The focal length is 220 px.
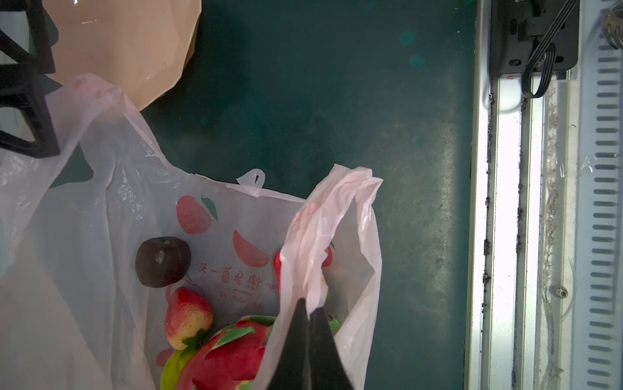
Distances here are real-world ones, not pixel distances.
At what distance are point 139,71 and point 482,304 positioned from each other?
524 millimetres

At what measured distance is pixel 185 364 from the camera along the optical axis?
0.685ft

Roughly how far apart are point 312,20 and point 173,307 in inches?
14.41

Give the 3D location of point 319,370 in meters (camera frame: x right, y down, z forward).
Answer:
(0.003, 0.049, 0.063)

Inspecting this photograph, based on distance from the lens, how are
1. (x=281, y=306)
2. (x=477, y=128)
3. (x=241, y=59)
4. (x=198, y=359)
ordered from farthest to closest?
(x=241, y=59), (x=477, y=128), (x=198, y=359), (x=281, y=306)

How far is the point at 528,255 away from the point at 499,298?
0.168ft

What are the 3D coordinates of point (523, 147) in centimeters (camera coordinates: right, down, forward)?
(22.5, -4.2, 22.8)

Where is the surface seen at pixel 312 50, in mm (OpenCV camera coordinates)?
(4, -163, 274)

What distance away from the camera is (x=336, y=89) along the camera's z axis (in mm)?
268

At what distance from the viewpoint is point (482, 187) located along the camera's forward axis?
0.236 metres

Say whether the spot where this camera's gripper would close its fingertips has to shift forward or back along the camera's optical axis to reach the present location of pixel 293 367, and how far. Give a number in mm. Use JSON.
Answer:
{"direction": "back", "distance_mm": 30}

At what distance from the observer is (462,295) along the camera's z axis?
24.1 cm

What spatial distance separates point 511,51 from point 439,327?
0.284m

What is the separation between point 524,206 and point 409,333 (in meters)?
0.178

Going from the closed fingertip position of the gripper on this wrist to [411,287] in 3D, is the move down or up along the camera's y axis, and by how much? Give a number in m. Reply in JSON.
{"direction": "down", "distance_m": 0.054}

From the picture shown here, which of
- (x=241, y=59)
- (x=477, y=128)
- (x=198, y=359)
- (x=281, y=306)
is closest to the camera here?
(x=281, y=306)

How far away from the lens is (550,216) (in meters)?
0.221

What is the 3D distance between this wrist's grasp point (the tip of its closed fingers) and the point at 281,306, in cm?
1.2

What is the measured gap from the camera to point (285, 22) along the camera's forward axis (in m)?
0.281

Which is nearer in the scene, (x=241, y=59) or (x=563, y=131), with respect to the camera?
(x=563, y=131)

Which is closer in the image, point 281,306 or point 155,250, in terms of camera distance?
point 281,306

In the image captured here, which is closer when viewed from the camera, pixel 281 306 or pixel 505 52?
pixel 281 306

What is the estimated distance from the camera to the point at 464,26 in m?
0.239

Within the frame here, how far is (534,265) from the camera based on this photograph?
0.225 meters

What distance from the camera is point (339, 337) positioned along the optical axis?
0.103 meters

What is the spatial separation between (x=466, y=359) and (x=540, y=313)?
8.7 cm

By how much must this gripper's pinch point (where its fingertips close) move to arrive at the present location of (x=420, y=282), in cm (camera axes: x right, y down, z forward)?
(12.9, 4.8, 15.5)
